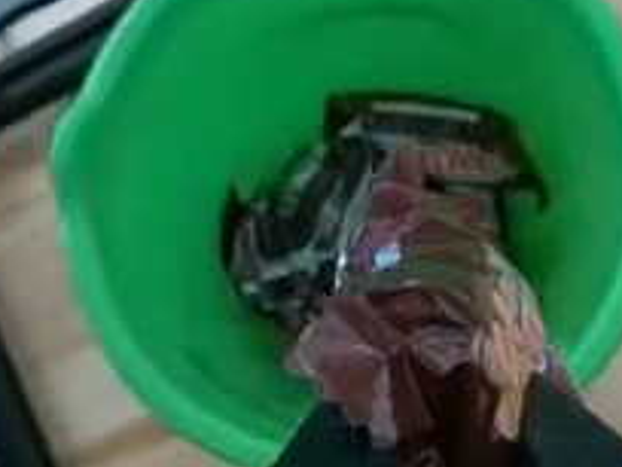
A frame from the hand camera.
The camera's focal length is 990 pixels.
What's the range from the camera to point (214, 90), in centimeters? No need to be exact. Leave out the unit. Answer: 33
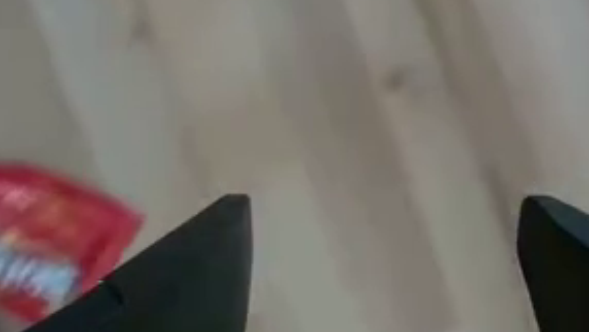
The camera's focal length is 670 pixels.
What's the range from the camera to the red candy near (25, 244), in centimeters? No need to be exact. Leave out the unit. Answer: 31
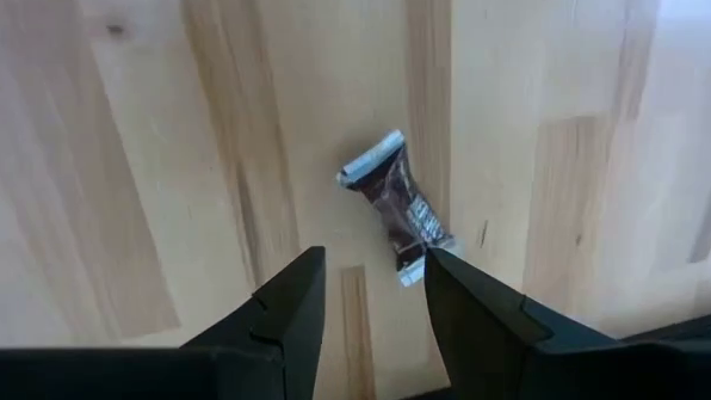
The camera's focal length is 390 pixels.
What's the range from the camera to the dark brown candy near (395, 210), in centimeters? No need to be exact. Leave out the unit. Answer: 16
